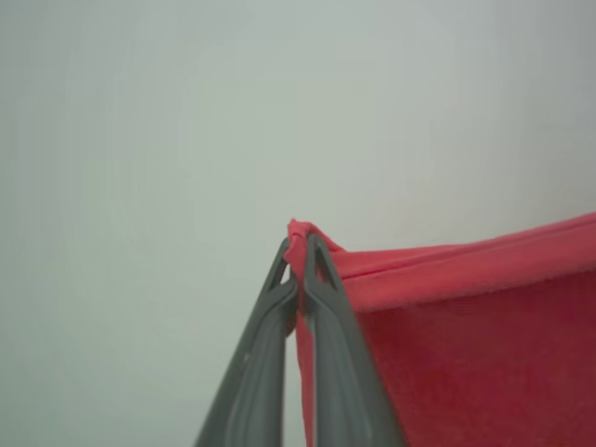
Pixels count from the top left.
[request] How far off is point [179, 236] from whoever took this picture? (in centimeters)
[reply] It's about 44.8 centimeters away.
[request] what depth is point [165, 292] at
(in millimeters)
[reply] The depth is 437 millimeters.
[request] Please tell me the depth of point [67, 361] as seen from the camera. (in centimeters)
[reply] Approximately 38.8 centimeters.
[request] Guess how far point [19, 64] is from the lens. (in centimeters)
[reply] Maybe 39.6 centimeters.
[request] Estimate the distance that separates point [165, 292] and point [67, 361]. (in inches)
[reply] Straight line: 6.1 inches.
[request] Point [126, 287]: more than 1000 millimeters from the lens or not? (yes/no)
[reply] No.
